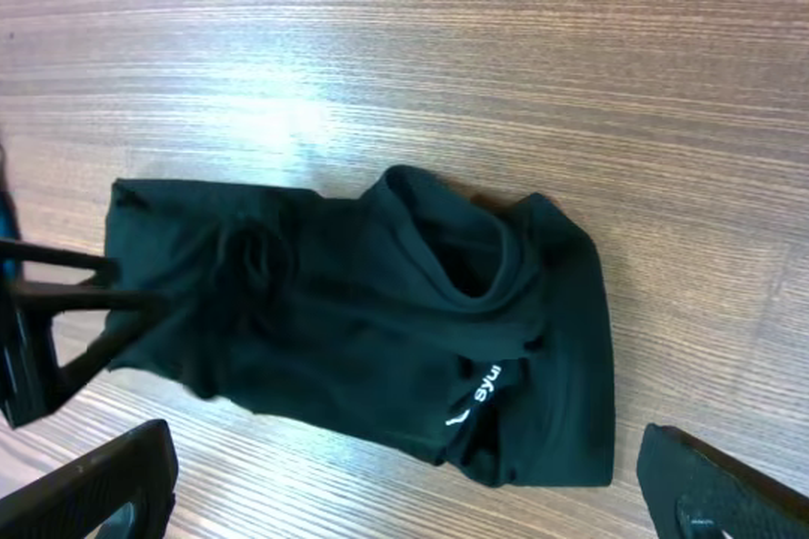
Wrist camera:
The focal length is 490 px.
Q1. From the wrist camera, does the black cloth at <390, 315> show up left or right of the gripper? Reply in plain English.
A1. To bring the tool in line with the black cloth at <390, 315>, nudge it left.

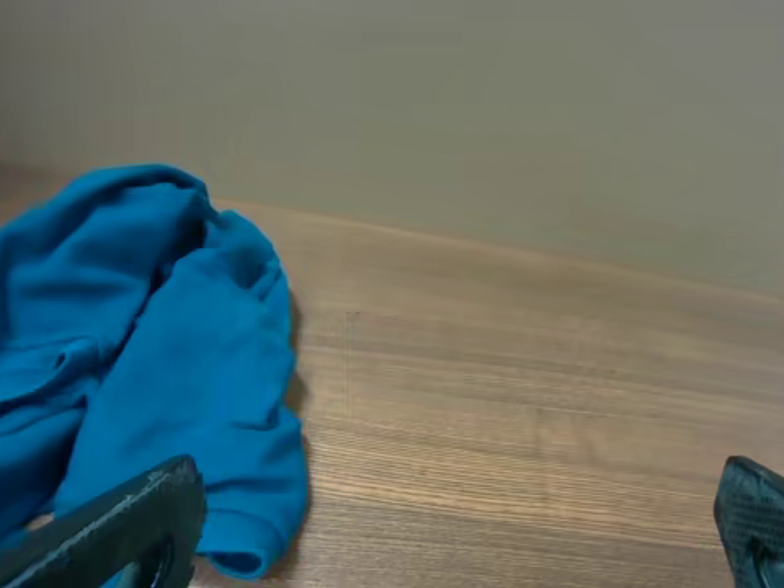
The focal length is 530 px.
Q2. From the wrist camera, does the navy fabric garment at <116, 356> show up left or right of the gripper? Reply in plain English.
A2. To bring the tool in line with the navy fabric garment at <116, 356>, nudge it left.

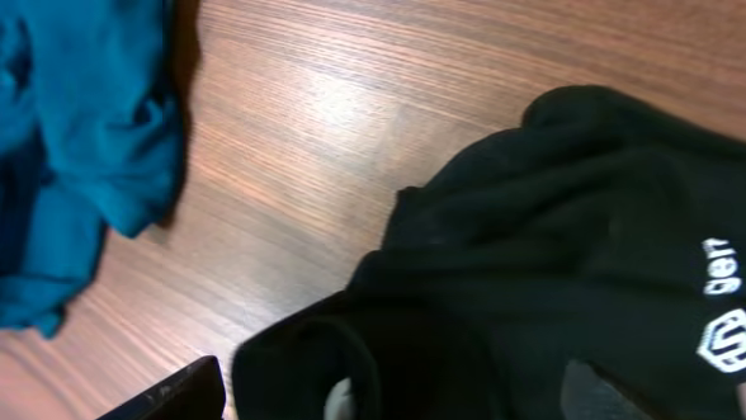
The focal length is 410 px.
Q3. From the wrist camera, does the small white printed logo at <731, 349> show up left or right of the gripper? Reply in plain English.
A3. To bring the tool in line with the small white printed logo at <731, 349>, nudge it right.

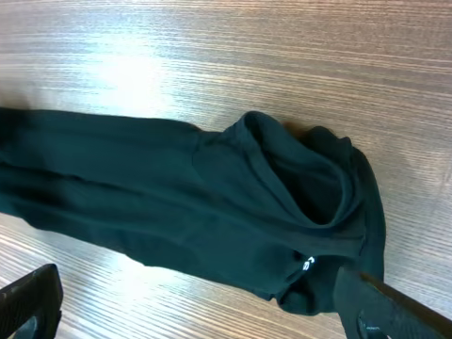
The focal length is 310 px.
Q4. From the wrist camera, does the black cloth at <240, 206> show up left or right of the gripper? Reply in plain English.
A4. To bring the tool in line with the black cloth at <240, 206>, nudge it right.

